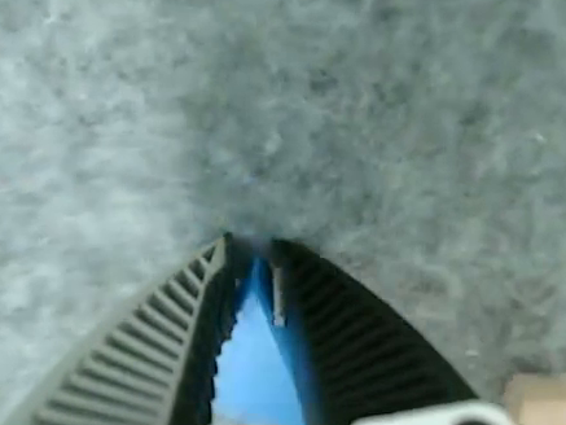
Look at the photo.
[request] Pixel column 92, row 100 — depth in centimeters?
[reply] 11.0 cm.
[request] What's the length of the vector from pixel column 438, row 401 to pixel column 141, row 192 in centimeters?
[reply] 6.9 cm.
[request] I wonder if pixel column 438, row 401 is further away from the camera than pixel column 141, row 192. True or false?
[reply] False.
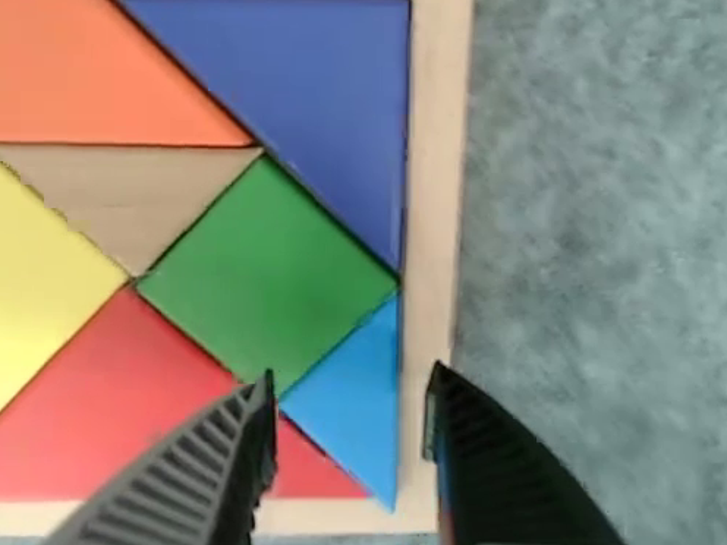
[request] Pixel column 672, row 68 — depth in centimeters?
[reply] 12.2 cm.
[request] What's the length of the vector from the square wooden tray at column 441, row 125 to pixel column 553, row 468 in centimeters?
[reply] 6.2 cm.
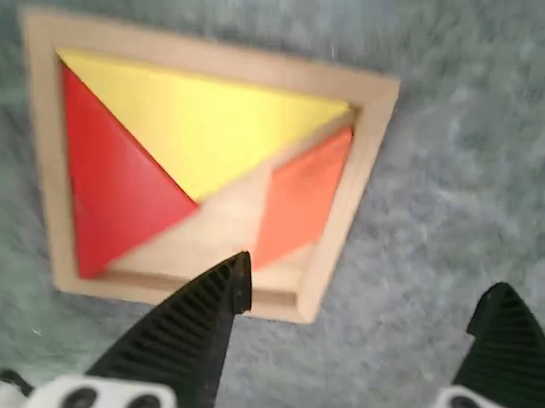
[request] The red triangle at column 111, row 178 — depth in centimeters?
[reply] 15.3 cm.
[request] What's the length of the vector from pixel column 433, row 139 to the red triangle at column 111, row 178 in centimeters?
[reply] 12.6 cm.
